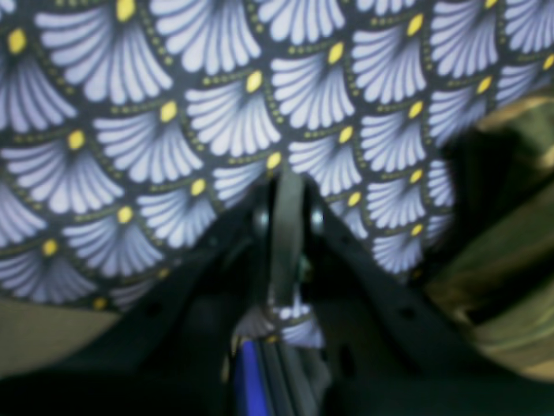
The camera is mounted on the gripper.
Report the depth value at point <255, 153>.
roughly 10.5 cm

How much distance separates the camera from the tablecloth at pixel <134, 115>?
roughly 9.4 cm

Work out how far the tablecloth at pixel <134, 115> is from point <263, 149>.
roughly 4.0 cm

Distance of point <534, 192> from the lens?
roughly 12.4 cm

Point <180, 189> closer than 8 cm to the lens? Reply YES or NO.
NO

What depth does the camera see point <263, 149> at?
roughly 10.5 cm

